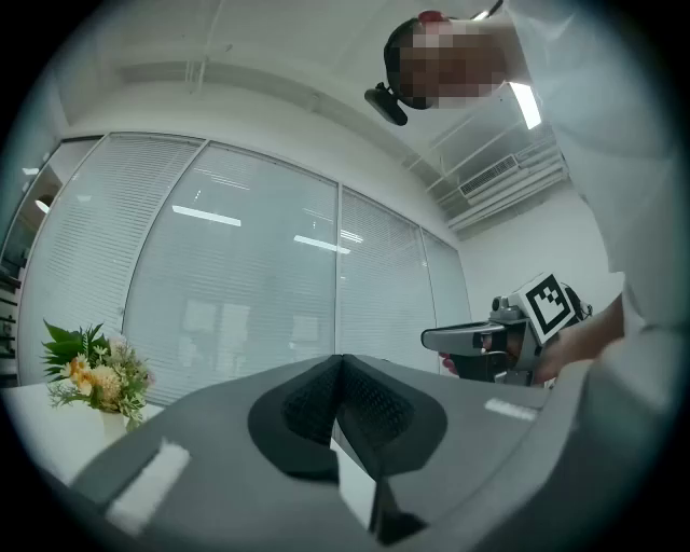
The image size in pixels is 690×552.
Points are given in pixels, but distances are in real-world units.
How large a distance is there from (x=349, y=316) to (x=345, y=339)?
13.6 cm

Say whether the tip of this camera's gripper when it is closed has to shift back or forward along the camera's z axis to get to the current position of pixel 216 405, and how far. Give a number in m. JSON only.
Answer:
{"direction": "back", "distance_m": 0.066}

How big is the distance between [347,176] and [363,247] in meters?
0.750

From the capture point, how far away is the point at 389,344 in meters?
1.047

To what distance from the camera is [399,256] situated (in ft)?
4.572

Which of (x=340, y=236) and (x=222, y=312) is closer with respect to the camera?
(x=222, y=312)

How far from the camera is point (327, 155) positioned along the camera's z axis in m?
1.329

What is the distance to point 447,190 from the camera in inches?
89.90

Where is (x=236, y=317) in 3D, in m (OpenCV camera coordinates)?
(-0.504, 0.193, 0.657)

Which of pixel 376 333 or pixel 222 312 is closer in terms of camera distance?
pixel 222 312

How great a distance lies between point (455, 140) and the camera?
1572 millimetres

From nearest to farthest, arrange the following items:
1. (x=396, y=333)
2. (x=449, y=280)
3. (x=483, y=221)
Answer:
(x=396, y=333)
(x=449, y=280)
(x=483, y=221)

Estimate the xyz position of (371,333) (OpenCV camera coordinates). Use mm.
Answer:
(161, 370, 997)

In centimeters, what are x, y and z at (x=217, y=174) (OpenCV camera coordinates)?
(-80.5, -63.7, 76.0)

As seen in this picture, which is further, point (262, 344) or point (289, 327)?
point (289, 327)

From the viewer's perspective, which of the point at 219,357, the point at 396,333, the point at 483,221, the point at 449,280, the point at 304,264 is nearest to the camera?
the point at 219,357

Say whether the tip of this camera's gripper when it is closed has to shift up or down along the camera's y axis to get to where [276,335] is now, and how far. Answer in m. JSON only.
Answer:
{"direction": "down", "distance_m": 0.238}

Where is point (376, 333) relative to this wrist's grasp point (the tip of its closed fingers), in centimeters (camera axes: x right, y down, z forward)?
(19.2, 32.6, 91.1)

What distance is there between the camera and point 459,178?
203.3cm

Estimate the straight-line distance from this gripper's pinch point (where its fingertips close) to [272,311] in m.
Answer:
0.752

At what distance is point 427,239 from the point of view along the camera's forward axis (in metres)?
1.781

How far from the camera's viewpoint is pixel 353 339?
92.1 centimetres

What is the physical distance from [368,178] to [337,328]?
1.489m

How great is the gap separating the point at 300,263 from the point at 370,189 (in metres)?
1.104

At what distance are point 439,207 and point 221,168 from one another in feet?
9.611

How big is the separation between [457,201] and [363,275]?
2.563 meters

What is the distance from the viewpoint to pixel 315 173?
115.8cm
